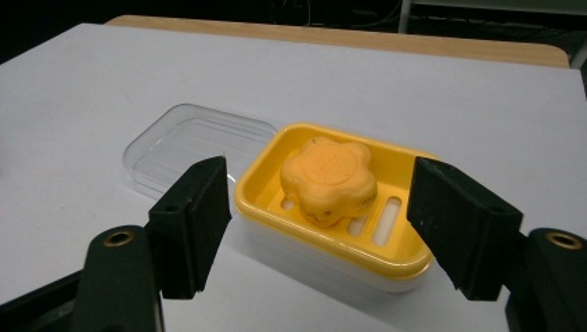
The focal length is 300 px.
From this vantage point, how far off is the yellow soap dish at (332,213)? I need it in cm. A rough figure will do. 18
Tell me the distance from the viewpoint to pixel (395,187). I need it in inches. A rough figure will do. 9
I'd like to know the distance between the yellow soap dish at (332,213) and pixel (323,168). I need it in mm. 30
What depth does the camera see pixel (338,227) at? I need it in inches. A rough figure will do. 8
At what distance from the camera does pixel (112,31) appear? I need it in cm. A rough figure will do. 54
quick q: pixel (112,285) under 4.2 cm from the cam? No.
